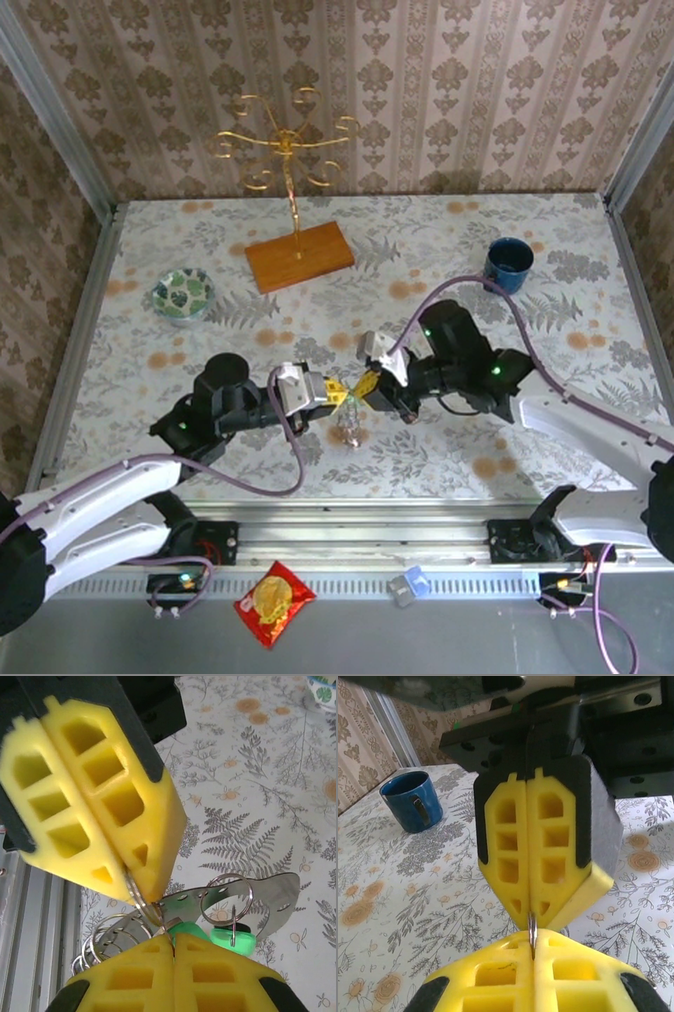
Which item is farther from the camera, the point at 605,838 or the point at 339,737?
the point at 339,737

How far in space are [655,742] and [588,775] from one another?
0.041 metres

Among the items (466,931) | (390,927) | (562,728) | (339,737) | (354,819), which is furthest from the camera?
(339,737)

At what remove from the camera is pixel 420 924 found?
14.02 inches

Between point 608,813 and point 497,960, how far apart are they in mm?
70

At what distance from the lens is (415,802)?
46.3 cm

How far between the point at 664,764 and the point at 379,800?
0.686 meters

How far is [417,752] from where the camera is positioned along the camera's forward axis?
2.809ft

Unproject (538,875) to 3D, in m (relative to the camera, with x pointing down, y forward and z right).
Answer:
(0.012, 0.103, 0.013)

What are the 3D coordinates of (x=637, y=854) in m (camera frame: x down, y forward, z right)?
(0.015, 0.355, 0.179)

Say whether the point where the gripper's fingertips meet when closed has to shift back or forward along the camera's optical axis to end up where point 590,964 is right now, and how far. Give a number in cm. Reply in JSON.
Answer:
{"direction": "back", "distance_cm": 2.5}

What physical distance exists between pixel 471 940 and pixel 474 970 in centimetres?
26.4

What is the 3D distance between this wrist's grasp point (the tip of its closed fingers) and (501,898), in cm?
2.7

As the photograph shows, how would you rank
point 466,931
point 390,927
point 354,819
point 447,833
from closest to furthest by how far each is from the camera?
1. point 466,931
2. point 390,927
3. point 447,833
4. point 354,819

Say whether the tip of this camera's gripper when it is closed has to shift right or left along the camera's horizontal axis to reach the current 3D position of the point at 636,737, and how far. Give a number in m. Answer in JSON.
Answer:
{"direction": "right", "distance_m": 0.043}

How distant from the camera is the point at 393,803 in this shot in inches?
18.99

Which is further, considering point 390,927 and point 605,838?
point 390,927

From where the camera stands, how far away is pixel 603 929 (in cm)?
28.7

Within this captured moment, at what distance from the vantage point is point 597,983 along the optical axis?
0.193ft

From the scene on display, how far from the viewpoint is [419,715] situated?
765mm

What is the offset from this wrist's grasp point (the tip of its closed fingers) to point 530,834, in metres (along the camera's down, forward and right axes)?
(-0.038, 0.011, 0.000)

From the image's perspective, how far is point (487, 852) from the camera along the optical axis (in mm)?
116

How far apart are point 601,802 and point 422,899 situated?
13.47 inches

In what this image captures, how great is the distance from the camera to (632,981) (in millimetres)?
58

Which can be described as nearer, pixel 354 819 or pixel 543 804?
pixel 543 804

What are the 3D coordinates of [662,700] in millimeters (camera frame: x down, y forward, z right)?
(-53, 94, 57)

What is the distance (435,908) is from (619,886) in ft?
0.787
